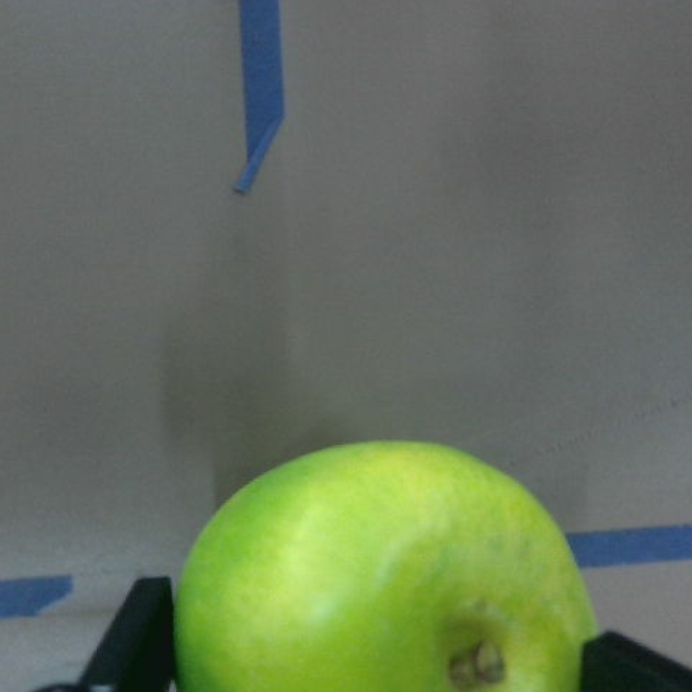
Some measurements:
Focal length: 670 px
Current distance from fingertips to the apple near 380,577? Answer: 3.9 centimetres
